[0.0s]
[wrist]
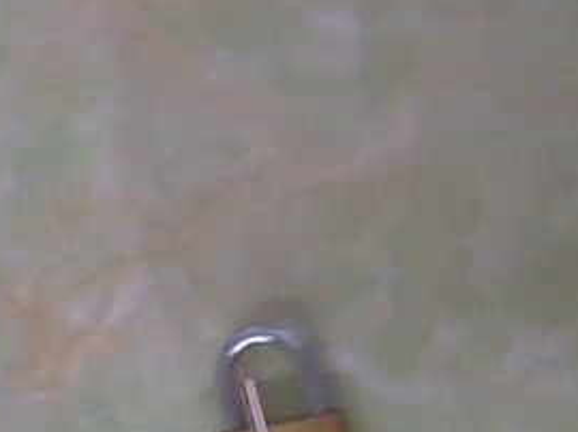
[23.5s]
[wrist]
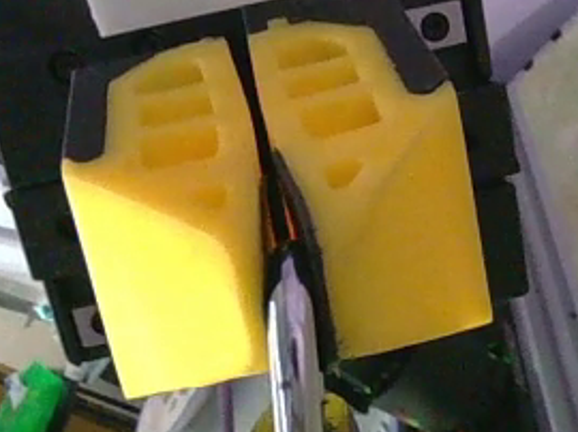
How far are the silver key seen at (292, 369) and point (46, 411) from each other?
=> around 103.8 inches
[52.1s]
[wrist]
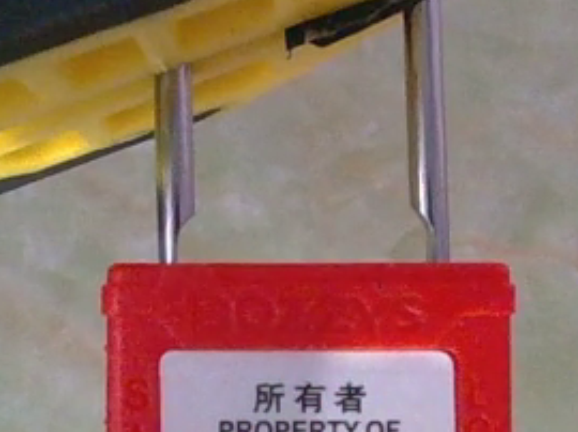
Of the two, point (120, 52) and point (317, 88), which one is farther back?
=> point (317, 88)
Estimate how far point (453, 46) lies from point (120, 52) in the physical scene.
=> around 9.9 inches
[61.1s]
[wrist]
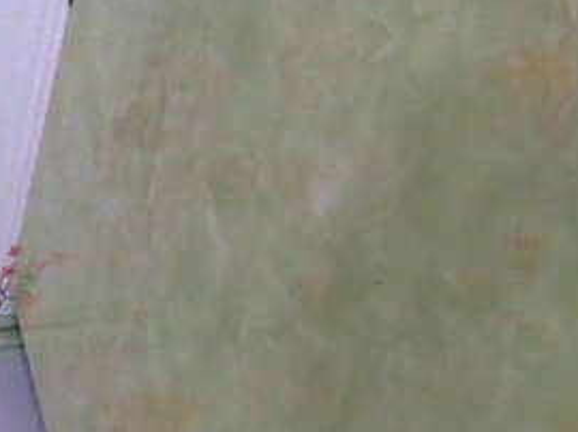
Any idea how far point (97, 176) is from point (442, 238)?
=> around 13.6 inches
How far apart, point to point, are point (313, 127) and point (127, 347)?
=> around 10.3 inches
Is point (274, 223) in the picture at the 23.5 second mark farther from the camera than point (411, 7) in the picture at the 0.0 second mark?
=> no
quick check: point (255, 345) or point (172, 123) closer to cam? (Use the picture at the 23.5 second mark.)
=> point (255, 345)
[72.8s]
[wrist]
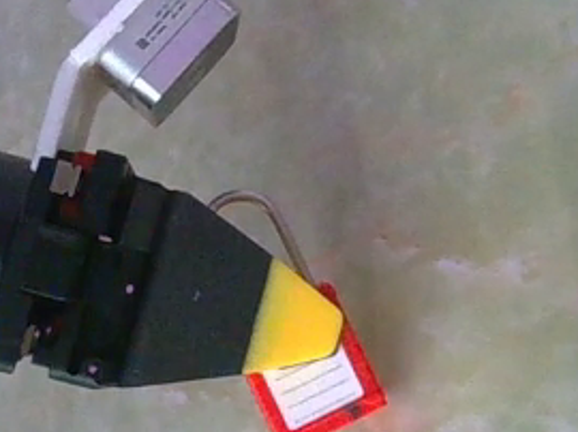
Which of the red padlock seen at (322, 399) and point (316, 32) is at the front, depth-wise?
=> the red padlock seen at (322, 399)
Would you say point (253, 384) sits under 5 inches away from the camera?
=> no
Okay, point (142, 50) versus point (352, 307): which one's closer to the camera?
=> point (142, 50)
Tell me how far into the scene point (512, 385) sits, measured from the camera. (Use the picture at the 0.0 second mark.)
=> around 5.7 inches
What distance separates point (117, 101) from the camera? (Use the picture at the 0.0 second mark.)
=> around 6.9 inches
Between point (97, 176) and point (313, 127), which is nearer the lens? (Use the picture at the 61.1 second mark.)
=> point (313, 127)
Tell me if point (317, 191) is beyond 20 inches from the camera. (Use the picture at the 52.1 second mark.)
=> no
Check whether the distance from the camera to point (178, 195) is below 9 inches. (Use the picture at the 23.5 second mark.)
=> yes
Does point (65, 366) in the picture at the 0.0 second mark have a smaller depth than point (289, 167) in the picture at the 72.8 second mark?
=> yes
